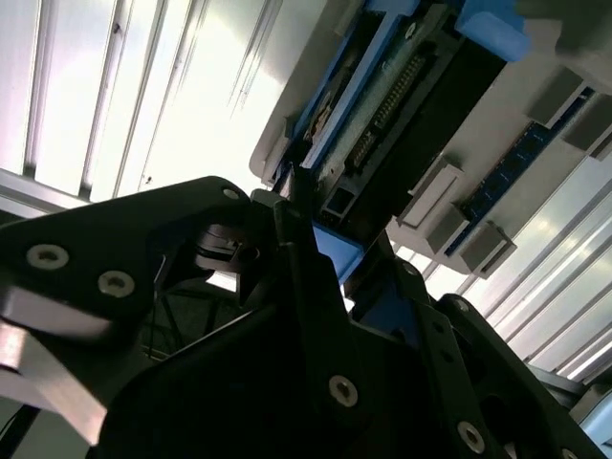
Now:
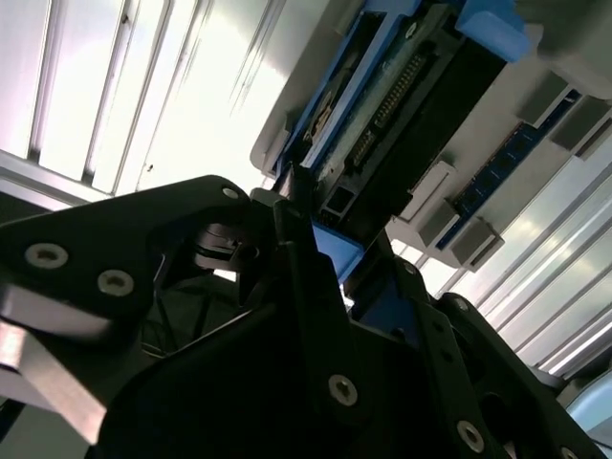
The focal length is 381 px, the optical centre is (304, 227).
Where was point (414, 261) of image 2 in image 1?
[422, 267]
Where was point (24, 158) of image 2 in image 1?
[19, 174]
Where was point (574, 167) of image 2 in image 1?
[589, 168]
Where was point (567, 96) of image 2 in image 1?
[582, 93]
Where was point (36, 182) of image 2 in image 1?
[33, 198]
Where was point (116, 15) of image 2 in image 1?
[107, 25]
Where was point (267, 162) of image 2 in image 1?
[266, 170]
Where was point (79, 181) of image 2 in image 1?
[77, 195]
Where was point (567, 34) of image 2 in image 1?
[588, 29]
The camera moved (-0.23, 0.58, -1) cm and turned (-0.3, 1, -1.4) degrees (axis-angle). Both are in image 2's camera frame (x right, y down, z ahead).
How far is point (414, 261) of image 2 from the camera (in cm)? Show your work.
Match in image 1: (422, 267)
Lens distortion: small
With the camera's turn undone = (422, 267) rotated by (0.3, -1, 1.4) degrees = (414, 268)
Parallax in y = 268 - 261 = 7 px, too small to triangulate
Depth ≈ 34.0 cm
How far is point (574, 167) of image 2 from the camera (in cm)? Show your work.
Match in image 1: (589, 168)
Lens distortion: small
With the camera's turn undone = (589, 168) rotated by (0.3, -1, 1.4) degrees = (580, 174)
Parallax in y = 174 - 167 = 7 px, too small to triangulate
Depth ≈ 29.4 cm
